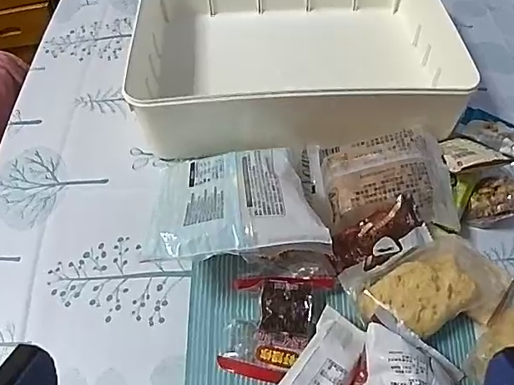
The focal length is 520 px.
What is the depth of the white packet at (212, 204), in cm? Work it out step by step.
Physical size: about 12.0 cm
Opposite edges: (154, 209), (305, 198)
Size in the image = sqrt((305 - 154)^2 + (209 - 198)^2) = 151 px
Depth = focal length * physical size / size in the image = 520 * 12.0 / 151 = 41.3 cm
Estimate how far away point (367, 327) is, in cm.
34.7
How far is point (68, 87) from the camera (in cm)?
54.8
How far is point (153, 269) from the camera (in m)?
0.422
